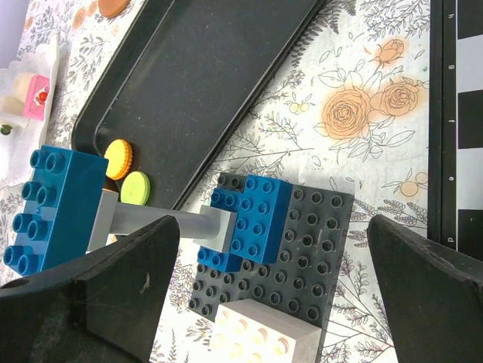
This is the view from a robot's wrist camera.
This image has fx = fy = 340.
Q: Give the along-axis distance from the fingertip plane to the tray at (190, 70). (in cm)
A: Approx. 25.2 centimeters.
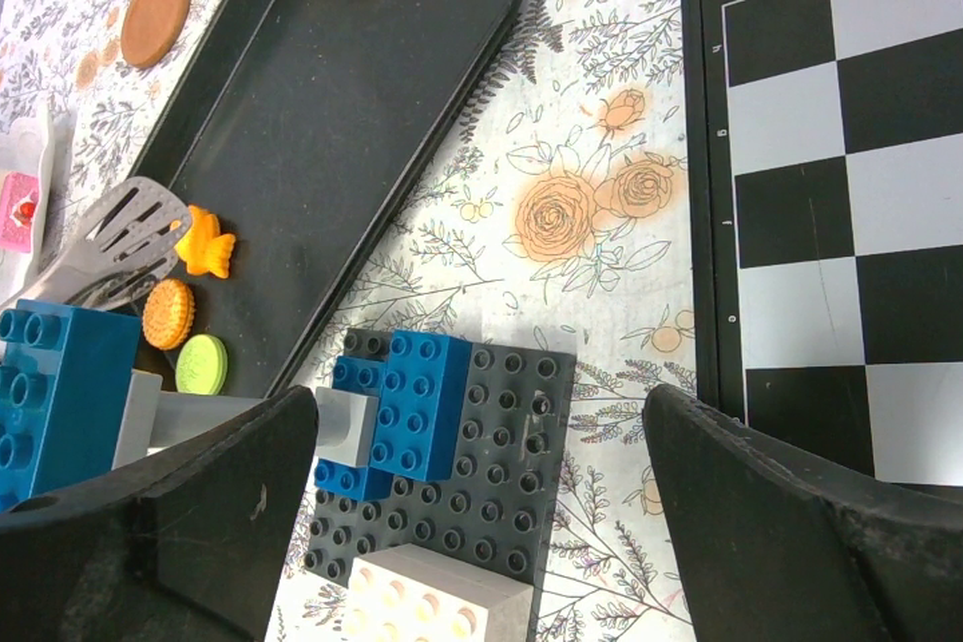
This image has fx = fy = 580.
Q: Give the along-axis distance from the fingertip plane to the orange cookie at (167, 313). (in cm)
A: Approx. 17.4 centimeters.
